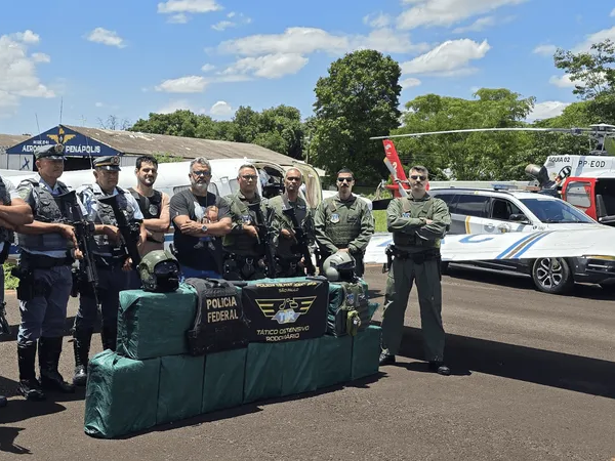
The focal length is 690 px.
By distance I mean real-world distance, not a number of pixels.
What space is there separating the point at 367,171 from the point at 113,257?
54357 mm

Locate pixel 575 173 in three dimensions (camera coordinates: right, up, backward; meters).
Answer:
(6.67, 1.42, -17.29)

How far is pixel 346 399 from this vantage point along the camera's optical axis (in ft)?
19.6

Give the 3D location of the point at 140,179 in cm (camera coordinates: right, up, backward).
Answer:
(-162, 49, -665)

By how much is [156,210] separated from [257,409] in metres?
2.28

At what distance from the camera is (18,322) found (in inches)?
347

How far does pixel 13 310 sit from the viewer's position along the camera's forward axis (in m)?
9.70

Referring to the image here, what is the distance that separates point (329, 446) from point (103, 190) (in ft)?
10.3

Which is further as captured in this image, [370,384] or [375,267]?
[375,267]

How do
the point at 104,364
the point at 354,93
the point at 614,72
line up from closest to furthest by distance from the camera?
1. the point at 104,364
2. the point at 614,72
3. the point at 354,93

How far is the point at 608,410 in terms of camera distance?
5922 millimetres

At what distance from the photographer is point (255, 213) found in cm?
703

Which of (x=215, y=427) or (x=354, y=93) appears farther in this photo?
(x=354, y=93)

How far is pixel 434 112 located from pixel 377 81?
574cm

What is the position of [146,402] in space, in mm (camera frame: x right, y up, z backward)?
(-1164, -1237, -4936)

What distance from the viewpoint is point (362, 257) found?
754 cm

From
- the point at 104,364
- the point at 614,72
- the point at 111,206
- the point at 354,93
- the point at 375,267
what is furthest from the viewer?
the point at 354,93

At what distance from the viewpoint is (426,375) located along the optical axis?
6849 millimetres

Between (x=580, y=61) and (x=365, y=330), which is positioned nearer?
(x=365, y=330)

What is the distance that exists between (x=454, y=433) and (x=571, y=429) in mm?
953

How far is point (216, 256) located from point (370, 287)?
6934 mm

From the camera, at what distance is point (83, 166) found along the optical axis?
3801 cm

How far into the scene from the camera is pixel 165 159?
111 feet
